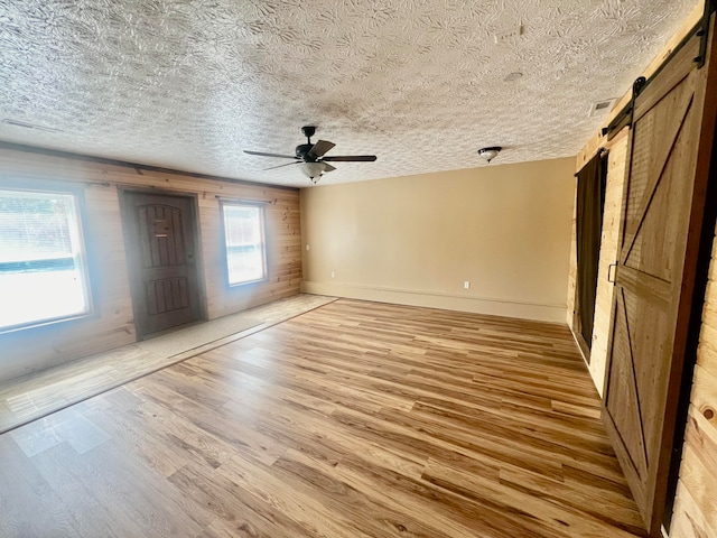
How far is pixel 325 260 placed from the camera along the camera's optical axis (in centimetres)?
666

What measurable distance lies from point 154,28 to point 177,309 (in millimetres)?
4203

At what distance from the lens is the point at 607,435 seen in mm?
2039

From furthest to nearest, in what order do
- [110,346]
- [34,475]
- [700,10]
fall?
1. [110,346]
2. [34,475]
3. [700,10]

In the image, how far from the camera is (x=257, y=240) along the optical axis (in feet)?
19.6

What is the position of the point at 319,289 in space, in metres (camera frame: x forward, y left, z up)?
(6.75, 0.92, -0.49)

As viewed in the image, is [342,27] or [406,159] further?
[406,159]

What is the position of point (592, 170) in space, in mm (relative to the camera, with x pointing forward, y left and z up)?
(2955, -2426, 1018)

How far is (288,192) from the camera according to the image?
6.46 m

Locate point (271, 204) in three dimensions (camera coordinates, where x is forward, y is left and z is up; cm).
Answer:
(609, 186, 138)

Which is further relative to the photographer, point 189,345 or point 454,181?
point 454,181

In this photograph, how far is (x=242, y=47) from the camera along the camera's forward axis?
1.54 meters

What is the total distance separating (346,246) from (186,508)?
16.8 ft

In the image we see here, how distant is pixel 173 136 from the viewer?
2910mm

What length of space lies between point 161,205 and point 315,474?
172 inches

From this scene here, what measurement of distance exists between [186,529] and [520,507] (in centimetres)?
176

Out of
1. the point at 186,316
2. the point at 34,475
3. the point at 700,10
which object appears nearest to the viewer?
the point at 700,10

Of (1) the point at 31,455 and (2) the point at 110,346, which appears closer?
(1) the point at 31,455

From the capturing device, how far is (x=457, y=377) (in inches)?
114

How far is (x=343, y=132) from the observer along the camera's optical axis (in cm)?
294

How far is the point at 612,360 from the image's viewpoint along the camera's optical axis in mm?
2043

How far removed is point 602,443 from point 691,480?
904mm

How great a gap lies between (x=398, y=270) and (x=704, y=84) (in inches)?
187
